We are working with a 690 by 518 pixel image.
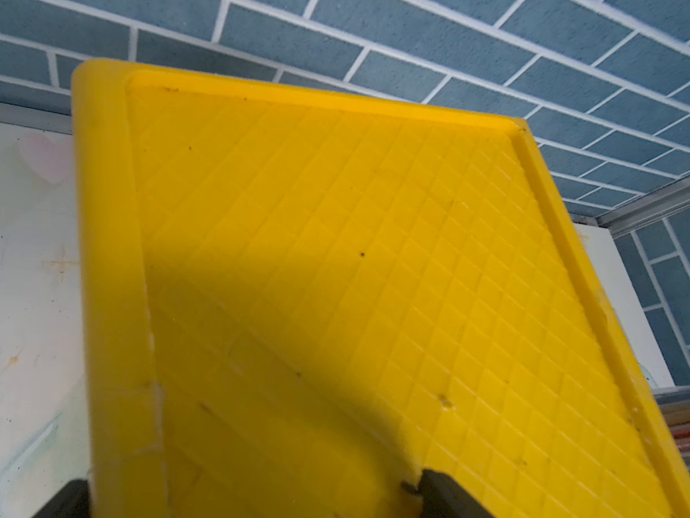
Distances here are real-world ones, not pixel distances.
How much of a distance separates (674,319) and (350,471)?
30.12 inches

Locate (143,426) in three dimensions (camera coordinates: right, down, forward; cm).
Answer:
(-3.9, 3.1, 6.7)

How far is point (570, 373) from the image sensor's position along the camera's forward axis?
0.487 feet

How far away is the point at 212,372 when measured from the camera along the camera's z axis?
82 millimetres

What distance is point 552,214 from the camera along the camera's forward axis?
178 millimetres

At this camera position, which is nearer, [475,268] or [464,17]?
[475,268]

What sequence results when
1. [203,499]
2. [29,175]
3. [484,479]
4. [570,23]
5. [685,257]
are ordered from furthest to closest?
1. [685,257]
2. [570,23]
3. [29,175]
4. [484,479]
5. [203,499]

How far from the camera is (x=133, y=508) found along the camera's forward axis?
0.061 meters

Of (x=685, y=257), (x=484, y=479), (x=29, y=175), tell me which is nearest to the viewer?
(x=484, y=479)

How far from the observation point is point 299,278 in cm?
10.4

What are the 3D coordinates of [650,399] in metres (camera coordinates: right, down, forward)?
(0.102, 0.046, 0.161)

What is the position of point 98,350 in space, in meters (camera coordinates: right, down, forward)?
(-0.050, 0.018, 0.068)

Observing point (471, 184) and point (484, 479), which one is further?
point (471, 184)

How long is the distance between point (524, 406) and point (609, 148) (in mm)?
528

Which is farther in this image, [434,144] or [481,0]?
[481,0]

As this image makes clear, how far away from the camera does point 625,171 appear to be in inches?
24.64

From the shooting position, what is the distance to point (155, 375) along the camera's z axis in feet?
0.238

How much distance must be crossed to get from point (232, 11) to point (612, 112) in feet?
1.390

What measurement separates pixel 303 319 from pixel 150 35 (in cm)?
28.8

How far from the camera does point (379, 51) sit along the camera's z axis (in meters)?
0.344

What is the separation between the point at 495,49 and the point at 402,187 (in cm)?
29.3

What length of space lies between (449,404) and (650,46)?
0.433 m

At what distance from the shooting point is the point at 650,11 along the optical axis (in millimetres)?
377
